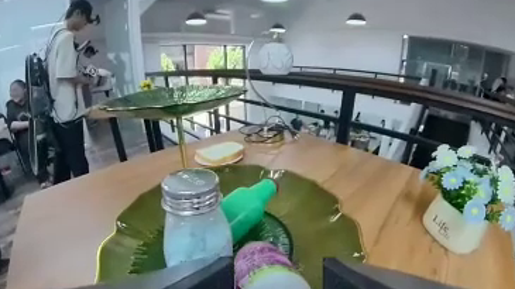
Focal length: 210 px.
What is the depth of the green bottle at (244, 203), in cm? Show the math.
Physical size ~ 3.3 cm
Edges: (233, 192), (260, 219)
Apparent size = sqrt((260 - 233)**2 + (219 - 192)**2) = 38 px
Distance = focal length * physical size / apparent size = 210 * 3.3 / 38 = 18.2 cm
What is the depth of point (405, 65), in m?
4.675
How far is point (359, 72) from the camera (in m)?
5.216
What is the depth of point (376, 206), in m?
0.450
